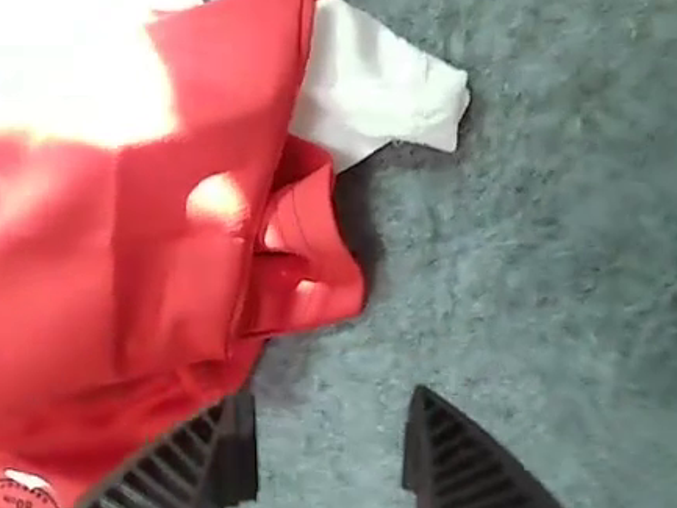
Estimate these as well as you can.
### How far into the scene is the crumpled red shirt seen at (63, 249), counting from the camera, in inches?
I'd say 6.8 inches.

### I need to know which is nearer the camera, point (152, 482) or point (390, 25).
Point (152, 482) is closer to the camera.

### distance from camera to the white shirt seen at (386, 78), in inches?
Approximately 7.8 inches.

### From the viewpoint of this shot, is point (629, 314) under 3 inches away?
no

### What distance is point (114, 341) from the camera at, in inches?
Around 7.3 inches.

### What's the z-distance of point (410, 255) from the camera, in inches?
Its depth is about 8.3 inches.

